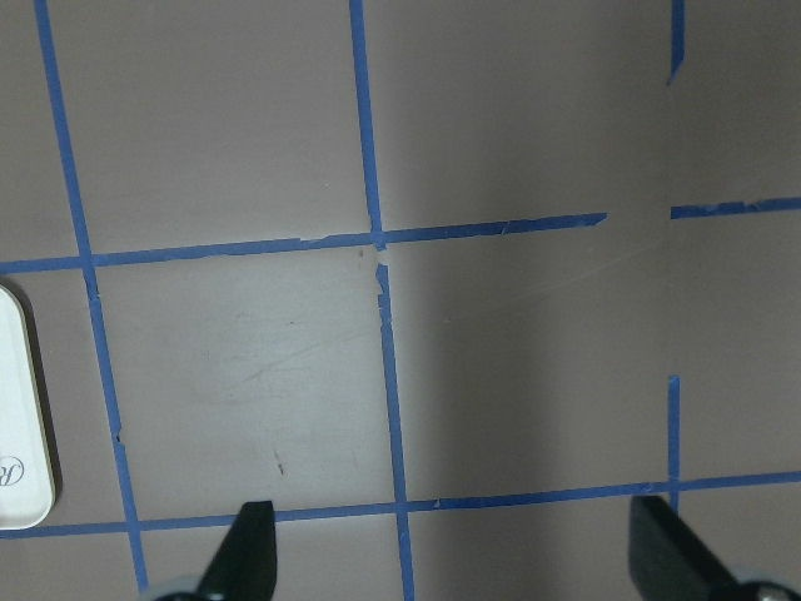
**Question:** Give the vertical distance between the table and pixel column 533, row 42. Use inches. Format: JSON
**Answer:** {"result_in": 0.0}

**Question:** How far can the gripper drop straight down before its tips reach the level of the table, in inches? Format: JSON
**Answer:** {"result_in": 13.0}

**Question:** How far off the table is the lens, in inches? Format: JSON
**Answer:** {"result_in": 18.8}

